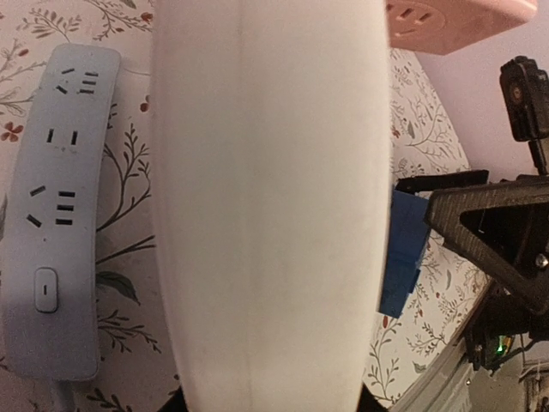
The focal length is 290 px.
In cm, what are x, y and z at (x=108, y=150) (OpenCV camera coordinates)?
(-9.5, -3.0, 15.0)

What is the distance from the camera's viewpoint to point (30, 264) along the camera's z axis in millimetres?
91

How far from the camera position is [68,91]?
118 mm

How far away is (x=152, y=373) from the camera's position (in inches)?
4.89

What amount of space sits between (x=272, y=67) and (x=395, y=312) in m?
0.16

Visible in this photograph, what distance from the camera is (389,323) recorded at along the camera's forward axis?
0.22 meters

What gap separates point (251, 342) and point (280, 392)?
0.047 feet

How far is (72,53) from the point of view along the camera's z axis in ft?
0.41

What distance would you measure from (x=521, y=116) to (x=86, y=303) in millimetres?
266

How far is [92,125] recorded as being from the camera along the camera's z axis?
0.12 m

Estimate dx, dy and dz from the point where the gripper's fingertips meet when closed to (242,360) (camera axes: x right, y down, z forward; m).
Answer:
(-0.006, -0.022, -0.044)

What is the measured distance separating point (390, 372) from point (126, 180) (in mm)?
248

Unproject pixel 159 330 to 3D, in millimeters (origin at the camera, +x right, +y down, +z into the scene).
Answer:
(-58, 67, 135)

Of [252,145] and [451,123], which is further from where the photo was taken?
[451,123]

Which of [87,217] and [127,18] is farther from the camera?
[127,18]

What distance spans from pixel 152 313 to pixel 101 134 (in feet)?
0.31

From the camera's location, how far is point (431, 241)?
30.0 centimetres

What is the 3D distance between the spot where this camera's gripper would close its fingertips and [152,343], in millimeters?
75

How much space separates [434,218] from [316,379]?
0.309ft

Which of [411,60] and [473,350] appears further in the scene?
[411,60]

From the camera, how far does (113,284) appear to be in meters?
0.13

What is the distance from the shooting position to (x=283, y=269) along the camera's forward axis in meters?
0.05

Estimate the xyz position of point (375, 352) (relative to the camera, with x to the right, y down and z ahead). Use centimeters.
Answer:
(8.3, 12.1, 20.5)

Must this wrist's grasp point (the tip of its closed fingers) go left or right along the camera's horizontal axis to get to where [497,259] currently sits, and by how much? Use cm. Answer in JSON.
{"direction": "right", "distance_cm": 10.1}

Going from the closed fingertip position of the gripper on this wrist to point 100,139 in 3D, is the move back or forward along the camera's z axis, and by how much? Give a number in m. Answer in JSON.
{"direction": "forward", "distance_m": 0.031}

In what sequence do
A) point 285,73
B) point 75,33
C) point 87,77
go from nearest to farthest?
1. point 285,73
2. point 87,77
3. point 75,33

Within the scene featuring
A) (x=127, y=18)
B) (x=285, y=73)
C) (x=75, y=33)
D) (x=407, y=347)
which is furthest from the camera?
(x=407, y=347)
